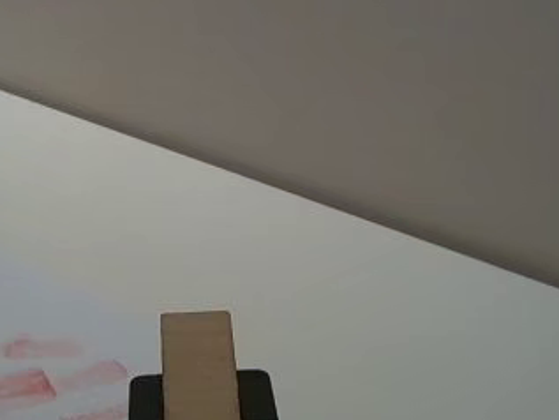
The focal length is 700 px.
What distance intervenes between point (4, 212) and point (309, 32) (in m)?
0.199

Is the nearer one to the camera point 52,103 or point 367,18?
point 367,18

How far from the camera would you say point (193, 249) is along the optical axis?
362 millimetres

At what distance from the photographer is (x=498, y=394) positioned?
312mm

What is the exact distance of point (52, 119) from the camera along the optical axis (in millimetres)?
463

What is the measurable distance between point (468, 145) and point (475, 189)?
0.085ft

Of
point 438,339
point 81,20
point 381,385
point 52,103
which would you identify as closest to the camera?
point 381,385

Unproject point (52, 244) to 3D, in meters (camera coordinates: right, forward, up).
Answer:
(-0.118, 0.348, -0.018)

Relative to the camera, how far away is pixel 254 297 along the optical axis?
33.9 cm

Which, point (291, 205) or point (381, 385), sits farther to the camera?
point (291, 205)

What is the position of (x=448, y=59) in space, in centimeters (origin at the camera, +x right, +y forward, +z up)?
(8.8, 38.1, 8.0)

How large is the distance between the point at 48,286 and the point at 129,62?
0.184 m

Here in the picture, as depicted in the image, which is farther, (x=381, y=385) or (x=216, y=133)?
(x=216, y=133)

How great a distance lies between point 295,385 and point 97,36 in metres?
0.273

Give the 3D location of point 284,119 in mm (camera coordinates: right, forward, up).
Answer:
(2, 424, 55)

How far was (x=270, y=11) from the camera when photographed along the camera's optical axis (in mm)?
402

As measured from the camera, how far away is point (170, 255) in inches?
13.98

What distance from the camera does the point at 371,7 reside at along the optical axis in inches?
15.08

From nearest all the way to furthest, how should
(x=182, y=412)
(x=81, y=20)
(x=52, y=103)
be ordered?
(x=182, y=412), (x=81, y=20), (x=52, y=103)

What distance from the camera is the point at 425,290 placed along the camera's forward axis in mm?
362

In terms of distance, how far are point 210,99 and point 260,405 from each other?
0.308 meters

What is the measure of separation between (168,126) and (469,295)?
216 mm

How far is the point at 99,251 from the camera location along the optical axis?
1.148 feet
